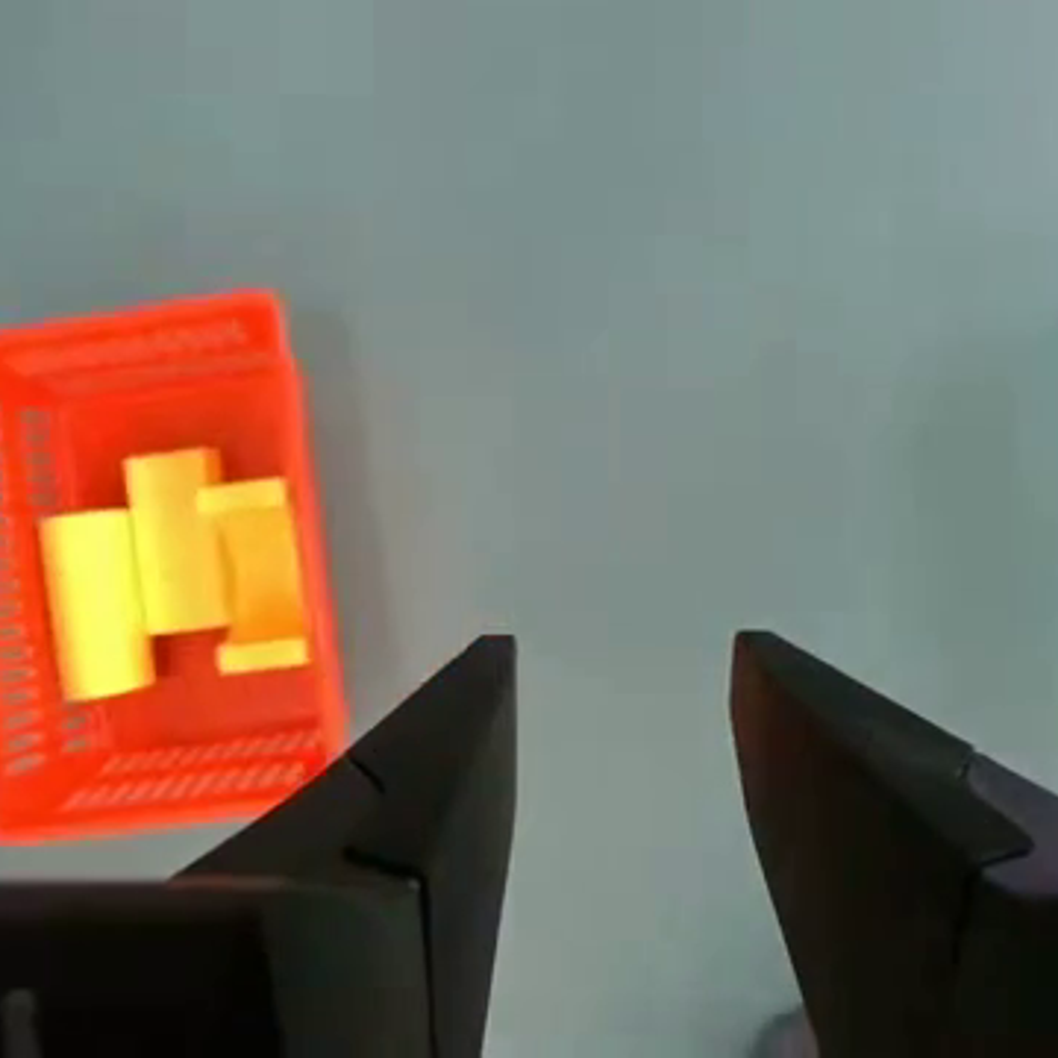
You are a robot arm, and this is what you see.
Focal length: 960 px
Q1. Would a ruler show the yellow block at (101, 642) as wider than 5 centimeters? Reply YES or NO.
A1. NO

